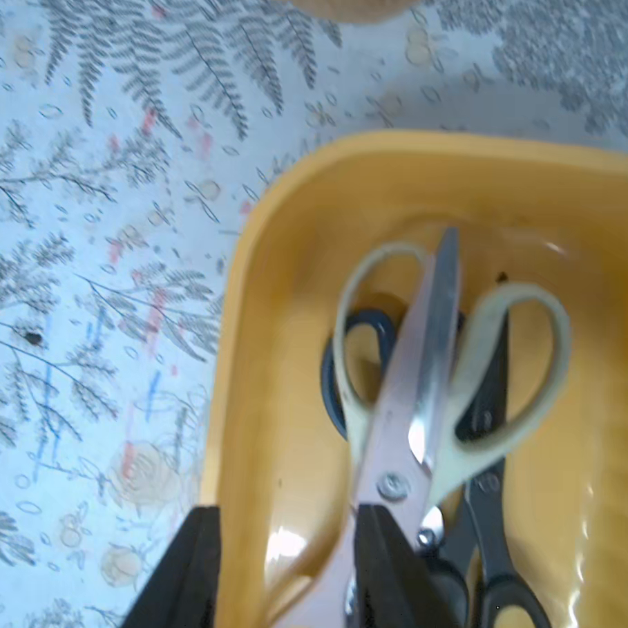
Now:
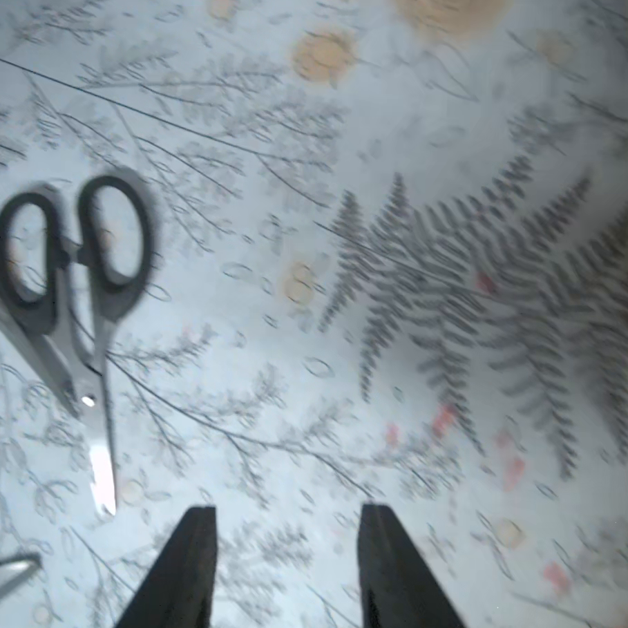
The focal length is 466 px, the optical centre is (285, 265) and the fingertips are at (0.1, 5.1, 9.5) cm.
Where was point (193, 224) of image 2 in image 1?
out of view
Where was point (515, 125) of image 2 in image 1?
out of view
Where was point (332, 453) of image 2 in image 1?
[73, 171]
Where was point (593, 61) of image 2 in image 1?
out of view
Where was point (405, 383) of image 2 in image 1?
[115, 103]
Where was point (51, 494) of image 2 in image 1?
out of view
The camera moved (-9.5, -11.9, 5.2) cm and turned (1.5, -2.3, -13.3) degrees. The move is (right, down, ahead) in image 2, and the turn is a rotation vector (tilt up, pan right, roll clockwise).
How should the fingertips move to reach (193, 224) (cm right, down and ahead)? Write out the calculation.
Match in image 1: out of view, so can't triangulate
Depth by eye ≈ 17.9 cm
Right of the camera = (x - centre x) * depth / focal length = (193 - 285) * 17.9 / 466 = -3.5 cm
Down from the camera = (y - centre y) * depth / focal length = (224 - 265) * 17.9 / 466 = -1.6 cm
From the fingertips = (right, down, depth) - fingertips = (-3.5, -1.6, 17.9) - (0.1, 5.1, 9.5) = (-3.6, -6.7, 8.4) cm
Between the fingers? no
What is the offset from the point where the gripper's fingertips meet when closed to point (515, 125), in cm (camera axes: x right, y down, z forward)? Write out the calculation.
Match in image 1: out of view, so can't triangulate
Depth by eye ≈ 17.0 cm
Right of the camera ≈ 8.4 cm
Down from the camera ≈ -4.8 cm
From the fingertips = (right, down, depth) - fingertips = (8.4, -4.8, 17.0) - (0.1, 5.1, 9.5) = (8.3, -9.9, 7.5) cm
Between the fingers? no
